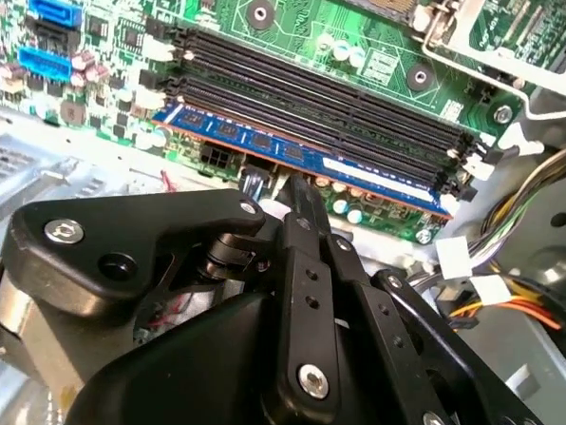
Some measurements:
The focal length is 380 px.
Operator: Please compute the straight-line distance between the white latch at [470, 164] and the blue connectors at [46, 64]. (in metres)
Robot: Somewhere around 0.20 m.
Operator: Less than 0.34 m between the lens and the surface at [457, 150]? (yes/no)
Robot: yes
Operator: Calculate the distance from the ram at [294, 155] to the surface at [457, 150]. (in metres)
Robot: They're about 0.08 m apart.
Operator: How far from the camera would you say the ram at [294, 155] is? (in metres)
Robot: Roughly 0.16 m from the viewpoint.
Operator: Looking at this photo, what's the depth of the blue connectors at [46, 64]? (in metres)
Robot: Estimated at 0.17 m.
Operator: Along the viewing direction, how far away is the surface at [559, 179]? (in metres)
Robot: The camera is 0.18 m from the surface at [559, 179].
